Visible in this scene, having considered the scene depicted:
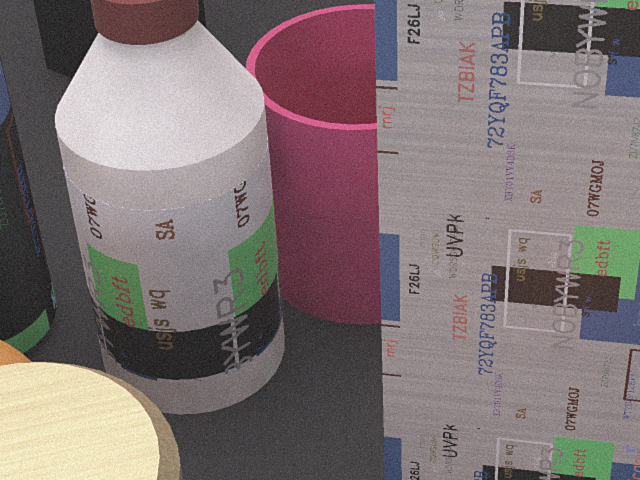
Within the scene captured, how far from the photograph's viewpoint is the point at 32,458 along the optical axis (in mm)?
301

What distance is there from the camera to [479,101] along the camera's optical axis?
28.2cm

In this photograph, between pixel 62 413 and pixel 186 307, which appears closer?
pixel 62 413

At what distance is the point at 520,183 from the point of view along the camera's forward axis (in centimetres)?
29.3

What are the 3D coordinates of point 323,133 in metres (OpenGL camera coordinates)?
(0.001, 0.034, -0.438)

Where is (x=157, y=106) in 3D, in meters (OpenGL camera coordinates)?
(-0.046, 0.038, -0.392)

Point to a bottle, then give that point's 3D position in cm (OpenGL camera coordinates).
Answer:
(173,207), at (-4.3, 0.9, -40.4)

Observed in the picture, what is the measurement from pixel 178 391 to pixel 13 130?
9.9cm

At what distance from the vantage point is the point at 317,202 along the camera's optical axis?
1.501 feet

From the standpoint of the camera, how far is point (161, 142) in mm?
394

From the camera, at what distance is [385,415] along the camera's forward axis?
347 mm

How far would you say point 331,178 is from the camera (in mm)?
449

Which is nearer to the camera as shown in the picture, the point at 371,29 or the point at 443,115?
the point at 443,115

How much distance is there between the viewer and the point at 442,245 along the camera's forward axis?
0.308 meters

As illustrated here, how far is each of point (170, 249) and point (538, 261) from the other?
14.2cm

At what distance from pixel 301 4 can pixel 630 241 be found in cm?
38.5

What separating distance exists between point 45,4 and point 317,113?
15.3 centimetres

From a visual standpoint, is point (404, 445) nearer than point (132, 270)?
Yes
